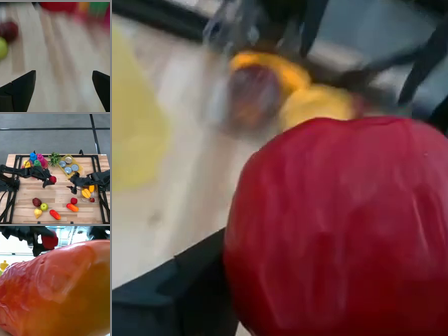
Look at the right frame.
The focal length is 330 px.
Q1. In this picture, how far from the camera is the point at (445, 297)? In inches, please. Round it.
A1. 2 in

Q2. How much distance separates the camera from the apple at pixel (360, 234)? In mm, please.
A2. 62 mm

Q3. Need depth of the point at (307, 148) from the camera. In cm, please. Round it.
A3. 7 cm

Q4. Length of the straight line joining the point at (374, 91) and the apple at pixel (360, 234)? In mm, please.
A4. 569 mm

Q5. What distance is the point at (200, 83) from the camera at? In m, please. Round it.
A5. 0.48 m

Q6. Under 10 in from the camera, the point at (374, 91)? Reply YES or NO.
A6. NO

